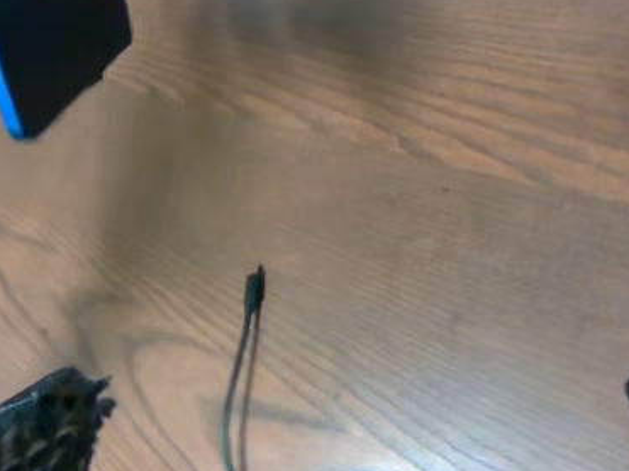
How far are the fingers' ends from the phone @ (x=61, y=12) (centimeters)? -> 26.0 cm
